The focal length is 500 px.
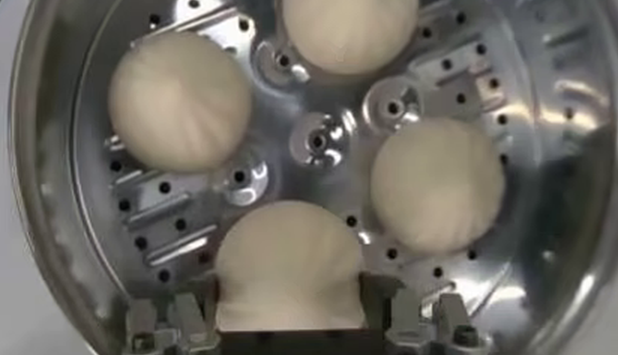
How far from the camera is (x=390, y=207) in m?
0.264

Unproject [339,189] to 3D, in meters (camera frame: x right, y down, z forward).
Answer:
(0.018, 0.007, 0.296)

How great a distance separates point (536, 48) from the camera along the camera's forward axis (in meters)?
0.290

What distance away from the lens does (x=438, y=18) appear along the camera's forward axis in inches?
12.14

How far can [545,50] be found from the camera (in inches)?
11.22

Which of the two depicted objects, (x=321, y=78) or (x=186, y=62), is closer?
(x=186, y=62)

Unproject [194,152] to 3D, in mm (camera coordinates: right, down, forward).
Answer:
(-57, -13, 243)

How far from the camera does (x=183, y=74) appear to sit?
234mm

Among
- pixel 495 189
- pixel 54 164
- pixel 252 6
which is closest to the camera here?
pixel 54 164

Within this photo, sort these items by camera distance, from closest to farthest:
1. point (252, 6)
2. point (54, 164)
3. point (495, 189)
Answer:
point (54, 164) → point (495, 189) → point (252, 6)

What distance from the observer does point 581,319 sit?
23.8 cm

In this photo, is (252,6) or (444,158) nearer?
(444,158)

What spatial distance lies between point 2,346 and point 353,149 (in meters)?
0.339

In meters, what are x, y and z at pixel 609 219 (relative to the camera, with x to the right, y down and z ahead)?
(0.143, 0.020, 0.244)

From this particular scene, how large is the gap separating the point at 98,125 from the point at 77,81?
0.026 m

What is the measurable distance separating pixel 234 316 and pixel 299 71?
148 mm

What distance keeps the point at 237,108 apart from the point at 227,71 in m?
0.020

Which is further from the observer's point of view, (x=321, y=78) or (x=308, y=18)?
(x=321, y=78)

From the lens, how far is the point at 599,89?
0.838ft

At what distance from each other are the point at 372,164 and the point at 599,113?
116 millimetres

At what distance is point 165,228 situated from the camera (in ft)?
0.917

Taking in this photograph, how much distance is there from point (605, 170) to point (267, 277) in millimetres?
175

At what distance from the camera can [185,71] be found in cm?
23.5
